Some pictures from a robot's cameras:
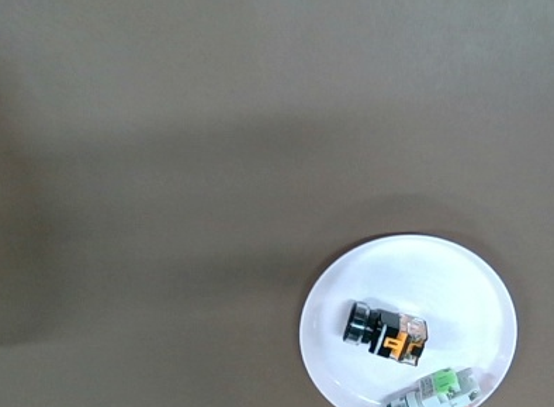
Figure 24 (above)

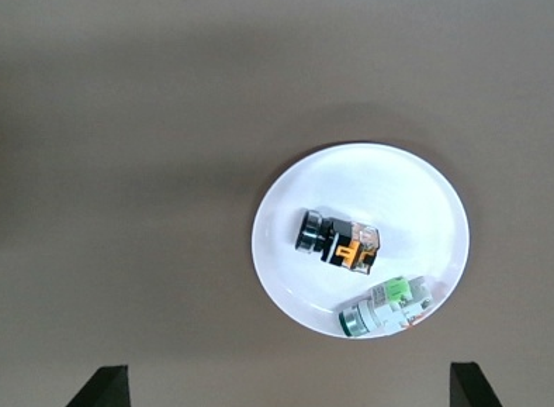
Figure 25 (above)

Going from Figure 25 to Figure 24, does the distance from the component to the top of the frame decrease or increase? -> increase
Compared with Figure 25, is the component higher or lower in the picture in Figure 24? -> lower
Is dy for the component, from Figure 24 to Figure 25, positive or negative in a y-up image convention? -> positive
